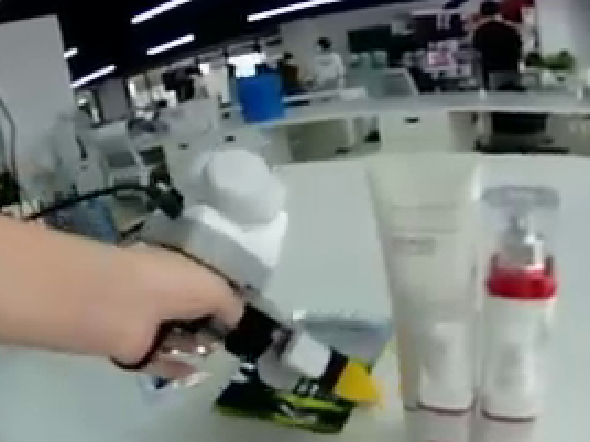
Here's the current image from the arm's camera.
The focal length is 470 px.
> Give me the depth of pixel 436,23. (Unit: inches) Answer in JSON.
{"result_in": 178.4}
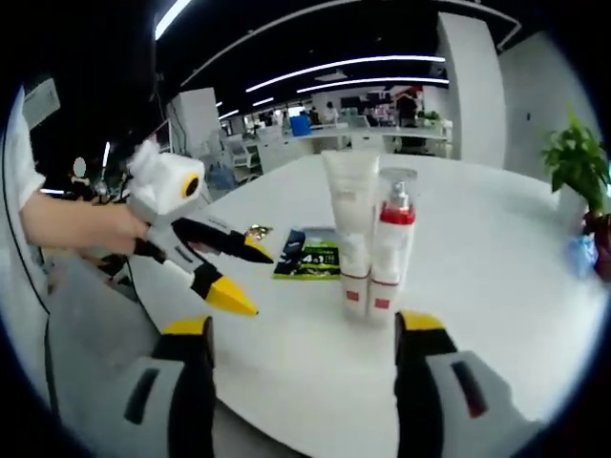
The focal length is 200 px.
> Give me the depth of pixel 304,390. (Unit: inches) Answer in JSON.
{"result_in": 6.1}
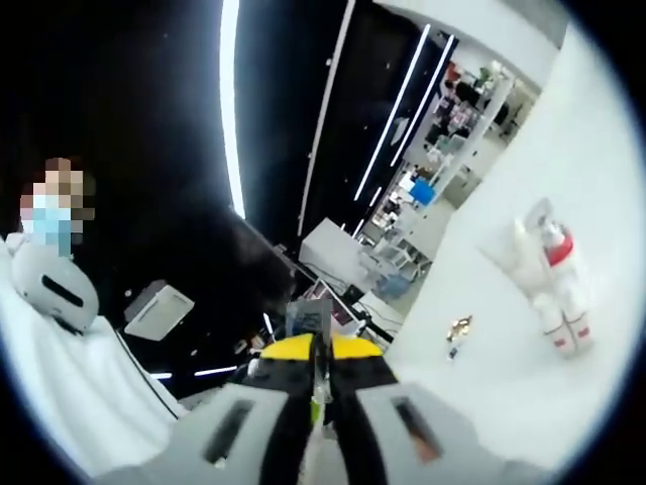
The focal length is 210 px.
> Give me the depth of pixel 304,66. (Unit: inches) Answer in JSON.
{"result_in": 71.4}
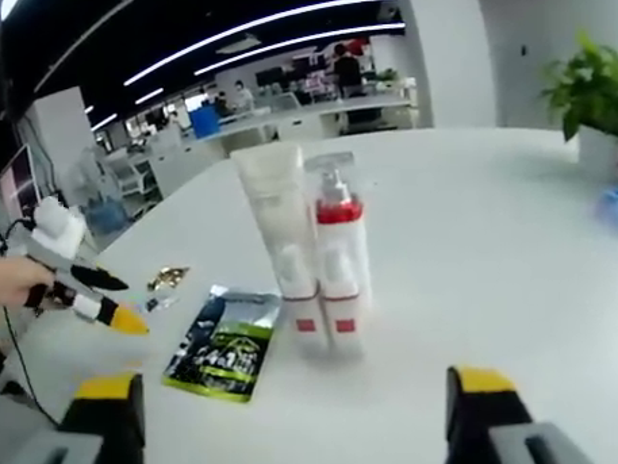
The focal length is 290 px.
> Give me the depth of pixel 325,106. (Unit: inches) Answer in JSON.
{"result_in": 110.8}
